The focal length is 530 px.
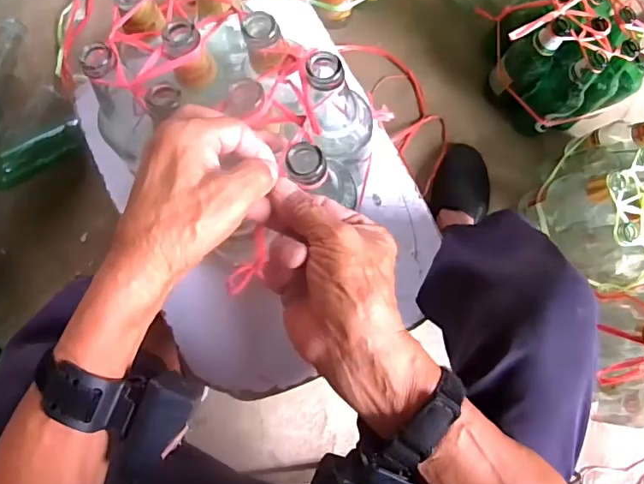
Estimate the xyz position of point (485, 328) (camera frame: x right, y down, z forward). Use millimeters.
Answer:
(132, 66, 403)

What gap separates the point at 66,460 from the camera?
26.5 cm

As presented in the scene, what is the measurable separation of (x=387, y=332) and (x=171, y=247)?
0.13 metres

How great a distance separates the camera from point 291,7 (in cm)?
62.1

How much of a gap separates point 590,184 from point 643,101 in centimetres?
43.9

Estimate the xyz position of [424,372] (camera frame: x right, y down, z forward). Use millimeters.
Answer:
(61, 74, 299)

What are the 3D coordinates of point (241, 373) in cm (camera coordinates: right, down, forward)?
(-8.8, 14.5, 56.8)

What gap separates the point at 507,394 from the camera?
1.172ft

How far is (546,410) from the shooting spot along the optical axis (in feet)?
1.15

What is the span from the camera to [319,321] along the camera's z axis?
0.31 meters

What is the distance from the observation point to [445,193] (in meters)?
0.80

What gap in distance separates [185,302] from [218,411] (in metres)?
0.27

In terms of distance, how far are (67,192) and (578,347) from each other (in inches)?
30.52

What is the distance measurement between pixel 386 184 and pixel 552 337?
308 millimetres

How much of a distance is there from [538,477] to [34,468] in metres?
0.31

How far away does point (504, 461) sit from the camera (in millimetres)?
293

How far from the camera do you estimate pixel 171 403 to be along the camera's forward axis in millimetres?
287

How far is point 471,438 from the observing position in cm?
29.3
